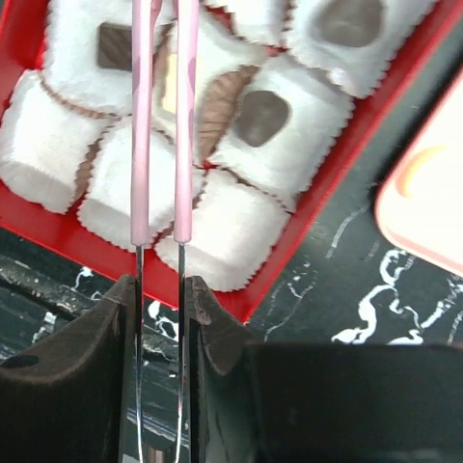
Suppose another picture is butted against this photo's right edge. Is the red box @ 54,231 nearer that shared border than the opposite edge?
A) yes
B) no
=> B)
To bring the dark brown chocolate @ 114,48 to the middle of the view, should the image content be dragged left or right?
A) left
B) right
=> B)
If the pale round chocolate @ 347,24 were slid left in the camera's view with the gripper held still, would the two get closer?
A) yes
B) no
=> A)
Which way in the image should the dark brown chocolate @ 114,48 be dragged so it ends up nearer the pale round chocolate @ 347,24, right or left?
A) right
B) left
=> A)
